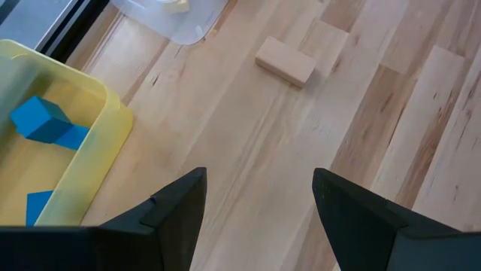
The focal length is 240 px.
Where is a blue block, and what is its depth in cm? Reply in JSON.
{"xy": [40, 120], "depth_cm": 21.8}
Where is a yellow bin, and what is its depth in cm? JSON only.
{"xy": [42, 166], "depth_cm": 25.6}
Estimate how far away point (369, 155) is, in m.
0.25
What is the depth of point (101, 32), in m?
0.29
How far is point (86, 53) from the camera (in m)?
0.28
